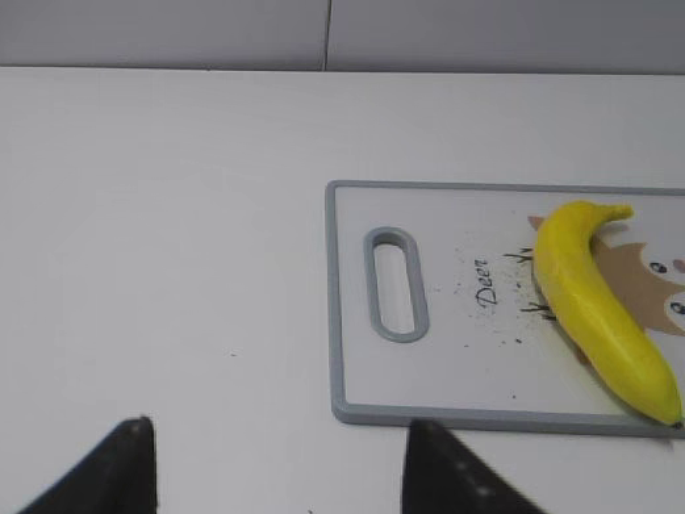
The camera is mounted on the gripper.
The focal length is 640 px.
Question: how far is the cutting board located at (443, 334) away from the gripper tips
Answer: 13.3 inches

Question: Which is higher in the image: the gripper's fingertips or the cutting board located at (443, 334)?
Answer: the cutting board located at (443, 334)

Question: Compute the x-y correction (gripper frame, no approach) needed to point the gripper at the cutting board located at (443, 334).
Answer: 4.5 inches to the right, 4.1 inches down

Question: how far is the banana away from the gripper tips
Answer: 13.9 inches

